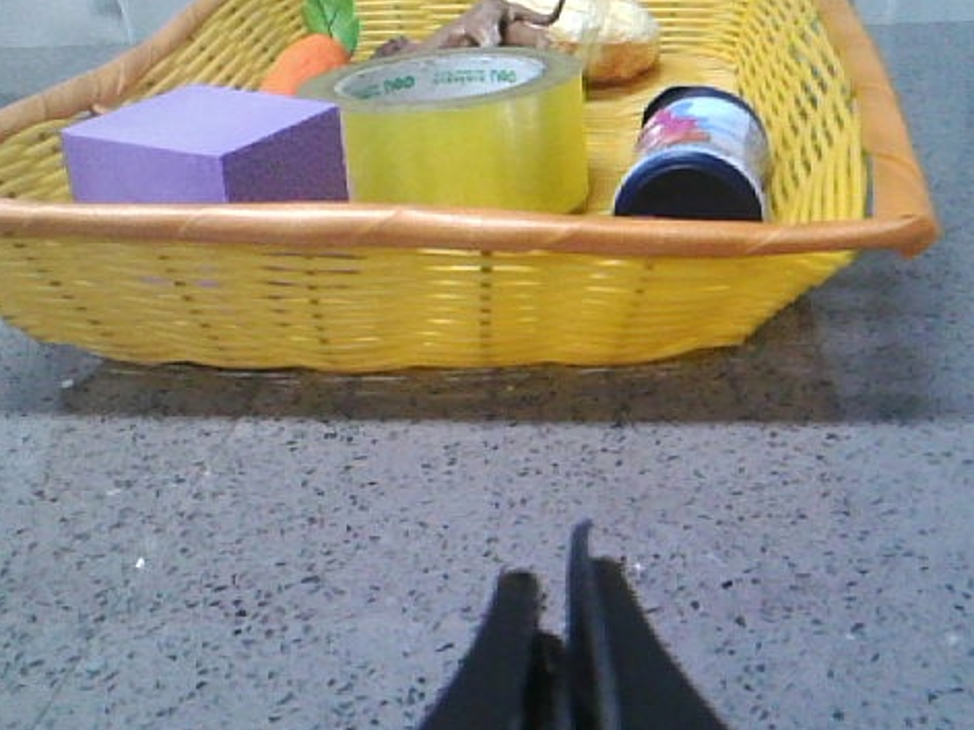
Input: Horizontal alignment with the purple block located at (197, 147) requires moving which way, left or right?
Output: left
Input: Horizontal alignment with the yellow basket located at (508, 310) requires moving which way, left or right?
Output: left
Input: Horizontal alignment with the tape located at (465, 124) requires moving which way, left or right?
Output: left
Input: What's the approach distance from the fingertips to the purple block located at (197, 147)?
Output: roughly 19.5 centimetres
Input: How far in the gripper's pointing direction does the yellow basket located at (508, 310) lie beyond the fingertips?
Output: roughly 16.5 centimetres
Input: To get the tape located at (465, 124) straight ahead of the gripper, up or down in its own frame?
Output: up
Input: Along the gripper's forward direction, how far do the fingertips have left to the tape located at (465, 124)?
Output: roughly 26.1 centimetres
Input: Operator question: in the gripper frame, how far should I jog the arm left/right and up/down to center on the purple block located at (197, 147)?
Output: left 10.3 centimetres; up 2.8 centimetres
